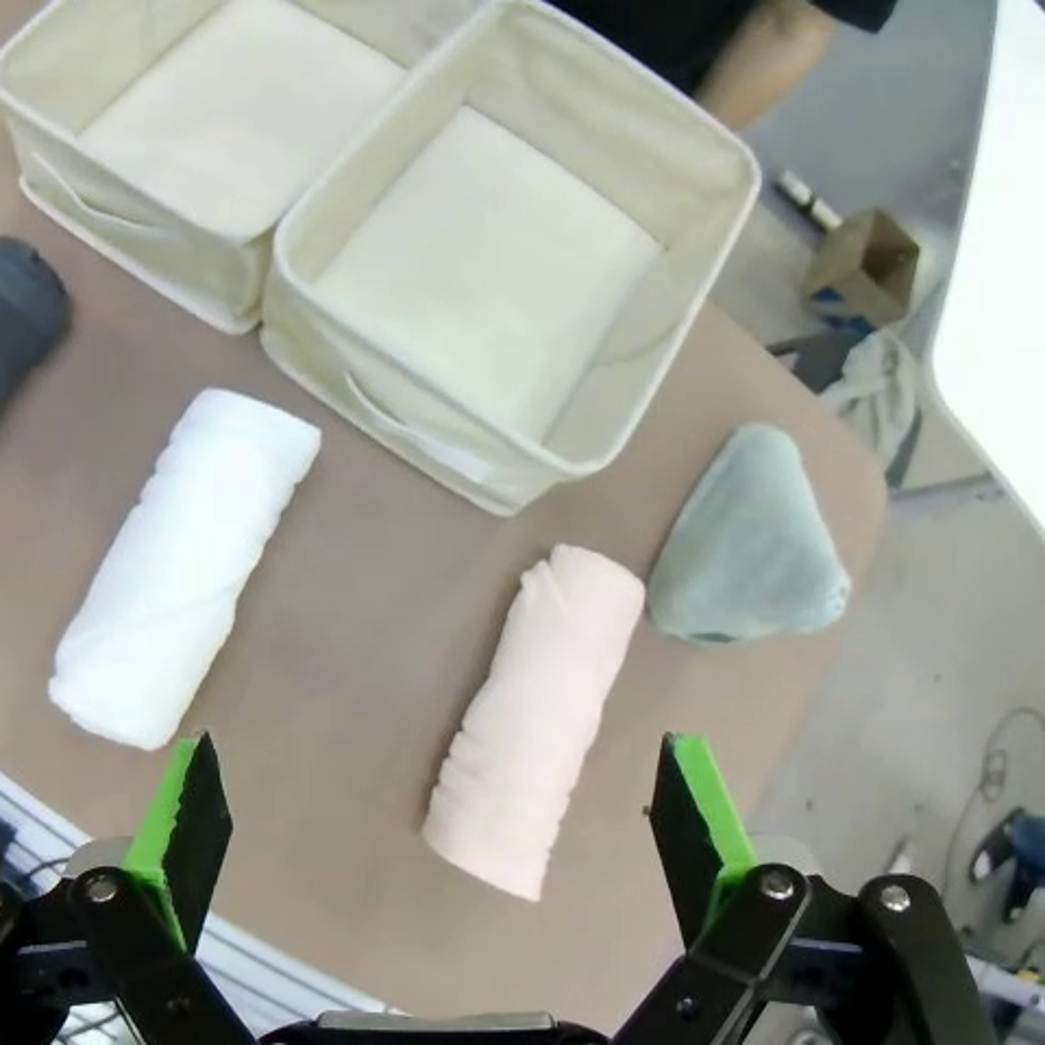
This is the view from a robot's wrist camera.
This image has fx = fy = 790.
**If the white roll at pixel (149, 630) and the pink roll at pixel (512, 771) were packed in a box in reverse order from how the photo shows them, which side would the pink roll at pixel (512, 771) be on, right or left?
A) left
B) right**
A)

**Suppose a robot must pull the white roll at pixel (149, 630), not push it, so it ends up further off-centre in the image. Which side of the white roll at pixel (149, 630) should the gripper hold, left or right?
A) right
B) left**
B)

